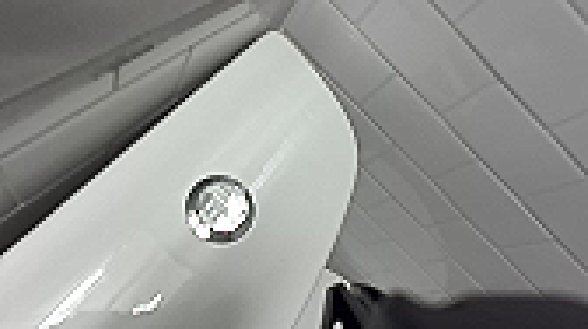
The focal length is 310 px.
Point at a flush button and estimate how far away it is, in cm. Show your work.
Pixel: (218, 201)
Edges: (187, 208), (253, 208)
Apparent size = 253 − 187 = 66 px
Actual size ≈ 5.9 cm
Distance from the camera = focal length × actual size ÷ apparent size = 310 × 5.9 ÷ 66 = 27.7 cm
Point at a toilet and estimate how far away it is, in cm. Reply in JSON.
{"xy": [183, 246], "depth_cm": 25.3}
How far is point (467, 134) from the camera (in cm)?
40.4
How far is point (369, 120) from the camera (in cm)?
46.9
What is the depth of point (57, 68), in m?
0.158
